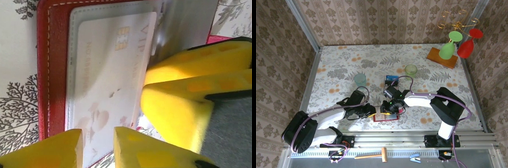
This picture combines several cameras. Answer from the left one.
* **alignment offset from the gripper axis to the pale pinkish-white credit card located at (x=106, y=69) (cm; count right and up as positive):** [0, 2]
